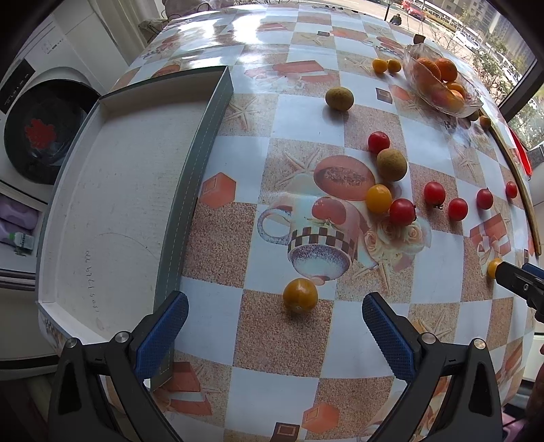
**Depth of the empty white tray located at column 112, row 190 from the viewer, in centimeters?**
I'd estimate 16.7 centimeters.

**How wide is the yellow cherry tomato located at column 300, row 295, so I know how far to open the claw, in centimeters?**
It's about 2.2 centimeters across.

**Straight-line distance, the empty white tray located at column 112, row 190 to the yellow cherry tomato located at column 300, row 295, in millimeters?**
The distance is about 205 millimeters.

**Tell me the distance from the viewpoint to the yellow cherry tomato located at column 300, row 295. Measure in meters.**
The camera is 0.124 meters from the yellow cherry tomato located at column 300, row 295.

